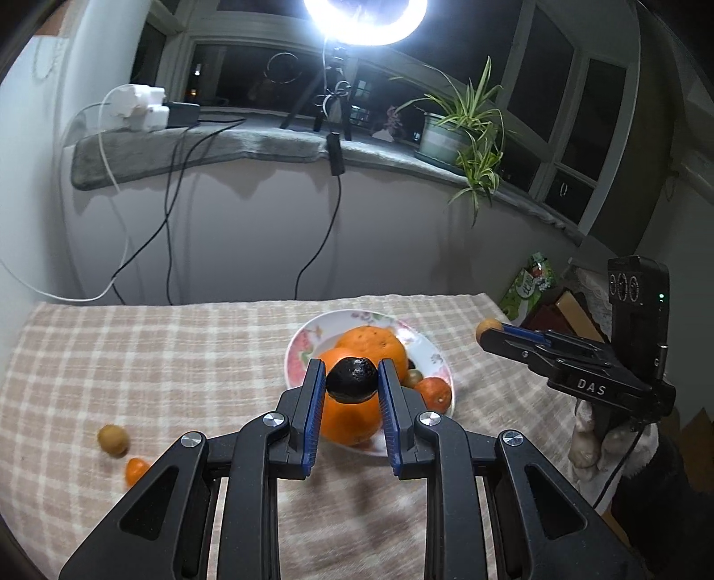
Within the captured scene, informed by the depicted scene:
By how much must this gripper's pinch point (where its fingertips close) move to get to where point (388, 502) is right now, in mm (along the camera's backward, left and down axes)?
(-54, -32, 140)

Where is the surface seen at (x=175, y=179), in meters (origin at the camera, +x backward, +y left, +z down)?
(-0.326, 0.269, -0.178)

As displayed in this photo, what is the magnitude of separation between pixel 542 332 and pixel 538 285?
676mm

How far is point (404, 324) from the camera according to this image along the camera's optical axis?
0.330 meters

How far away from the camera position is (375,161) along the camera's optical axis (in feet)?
1.379

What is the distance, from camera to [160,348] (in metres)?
0.239

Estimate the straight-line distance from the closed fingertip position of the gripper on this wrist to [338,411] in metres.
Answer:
0.058

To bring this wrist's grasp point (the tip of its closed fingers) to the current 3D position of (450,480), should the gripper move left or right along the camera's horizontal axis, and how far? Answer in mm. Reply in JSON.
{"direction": "right", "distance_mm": 25}

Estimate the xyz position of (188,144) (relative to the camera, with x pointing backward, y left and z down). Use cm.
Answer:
(-29.6, 23.3, -21.8)

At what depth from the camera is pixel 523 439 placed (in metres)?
0.062

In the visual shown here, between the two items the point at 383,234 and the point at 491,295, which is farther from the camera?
the point at 491,295

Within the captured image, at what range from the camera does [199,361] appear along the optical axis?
249 millimetres

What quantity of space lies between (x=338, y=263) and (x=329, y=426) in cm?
40.2

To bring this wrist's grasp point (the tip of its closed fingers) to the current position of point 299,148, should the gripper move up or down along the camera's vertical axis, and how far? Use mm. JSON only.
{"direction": "up", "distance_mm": 259}

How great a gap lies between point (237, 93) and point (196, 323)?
105.0cm

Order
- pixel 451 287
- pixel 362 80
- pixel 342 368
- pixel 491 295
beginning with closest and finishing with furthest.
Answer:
pixel 342 368, pixel 451 287, pixel 491 295, pixel 362 80

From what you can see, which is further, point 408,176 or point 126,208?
point 408,176

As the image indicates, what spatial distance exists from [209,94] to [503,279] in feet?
4.322

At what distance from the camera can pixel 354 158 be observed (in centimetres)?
40.6

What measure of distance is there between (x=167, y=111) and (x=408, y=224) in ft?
1.608

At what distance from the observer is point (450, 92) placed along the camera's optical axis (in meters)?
1.007

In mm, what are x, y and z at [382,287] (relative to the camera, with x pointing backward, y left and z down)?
(-632, -71, -21)

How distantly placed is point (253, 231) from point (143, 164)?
225mm

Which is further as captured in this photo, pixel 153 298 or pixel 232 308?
pixel 153 298

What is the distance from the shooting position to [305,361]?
0.866 feet

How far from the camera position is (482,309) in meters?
0.480

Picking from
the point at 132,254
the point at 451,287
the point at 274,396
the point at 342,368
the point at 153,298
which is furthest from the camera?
the point at 451,287
